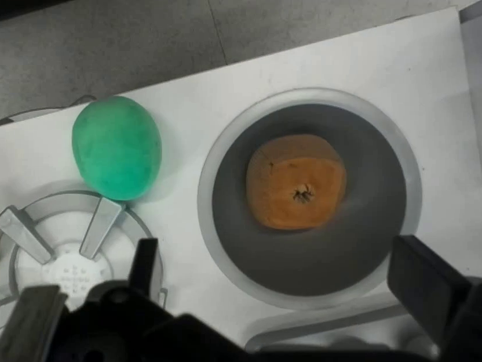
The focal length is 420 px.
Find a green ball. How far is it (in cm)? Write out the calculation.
Location: (116, 144)
Opposite edges: (105, 99), (130, 199)
Span in pixels = √((130 − 105)² + (199 − 99)²) = 103 px
True span ≈ 6.6 cm
Distance from the camera = focal length × true span ÷ span in pixels = 420 × 6.6 ÷ 103 = 26.9 cm
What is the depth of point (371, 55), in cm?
30.2
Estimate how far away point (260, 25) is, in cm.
72.3
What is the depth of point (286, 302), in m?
0.329
